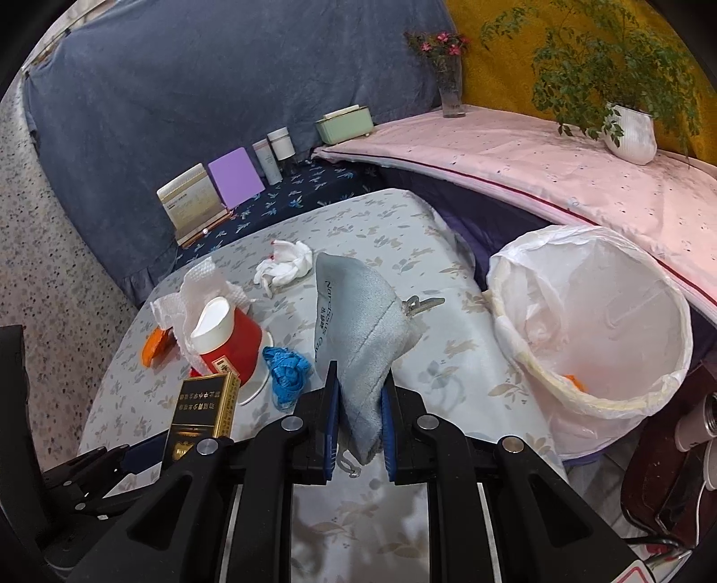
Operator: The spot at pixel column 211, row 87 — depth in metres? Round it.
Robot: 0.67
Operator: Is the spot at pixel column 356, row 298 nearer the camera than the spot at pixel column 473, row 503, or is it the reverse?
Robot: spot at pixel column 473, row 503
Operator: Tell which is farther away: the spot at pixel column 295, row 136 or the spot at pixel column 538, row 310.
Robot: spot at pixel column 295, row 136
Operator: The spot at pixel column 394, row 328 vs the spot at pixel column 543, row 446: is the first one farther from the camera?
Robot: Nope
